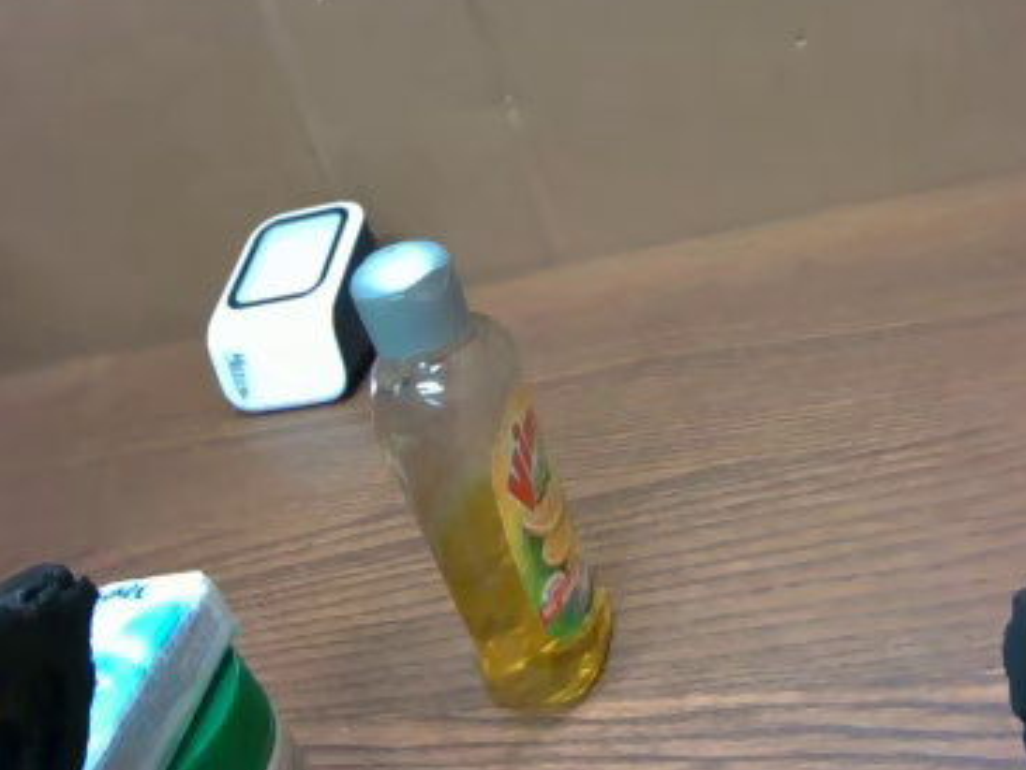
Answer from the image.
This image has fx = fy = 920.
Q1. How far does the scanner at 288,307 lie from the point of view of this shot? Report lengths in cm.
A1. About 55.1 centimetres.

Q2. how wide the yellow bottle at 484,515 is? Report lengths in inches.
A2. About 1.9 inches.

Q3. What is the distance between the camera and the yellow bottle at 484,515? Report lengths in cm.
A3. About 28.8 centimetres.

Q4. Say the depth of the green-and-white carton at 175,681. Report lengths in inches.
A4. About 9.2 inches.

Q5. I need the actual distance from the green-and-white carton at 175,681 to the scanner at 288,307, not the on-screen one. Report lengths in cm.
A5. About 33.7 centimetres.

